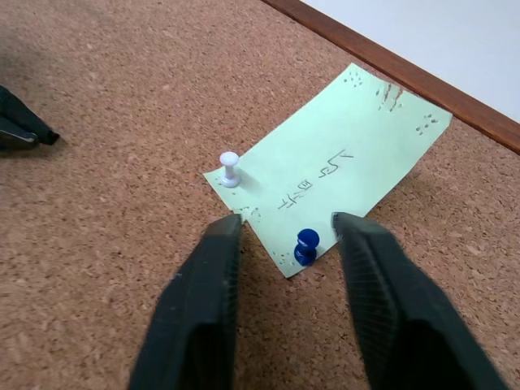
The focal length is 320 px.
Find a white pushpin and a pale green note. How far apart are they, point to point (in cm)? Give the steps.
White pushpin: at (230, 179), depth ~ 12.0 cm
Pale green note: at (342, 152), depth ~ 12.2 cm
Difference across the image ~ 4.4 cm
Depth difference = 12.2 - 12.0 = 0.2 cm
Total distance = sqrt(difference across the image**2 + depth difference**2) = sqrt(4.4**2 + 0.2**2) = 4.4 cm
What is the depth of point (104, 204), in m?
0.113
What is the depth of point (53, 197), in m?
0.113
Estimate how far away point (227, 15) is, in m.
0.192
